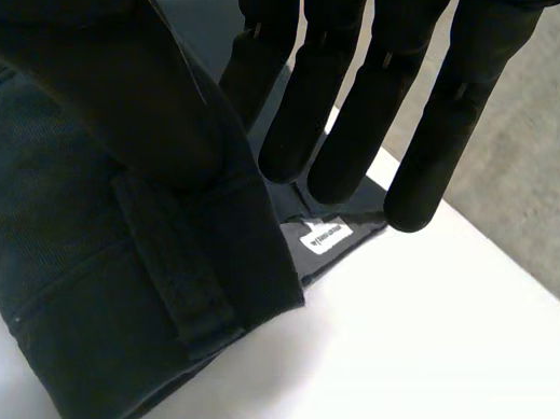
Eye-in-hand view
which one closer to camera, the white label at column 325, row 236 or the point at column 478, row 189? the white label at column 325, row 236
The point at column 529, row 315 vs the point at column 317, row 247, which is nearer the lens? the point at column 317, row 247
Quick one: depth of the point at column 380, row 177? roughly 20.6 in
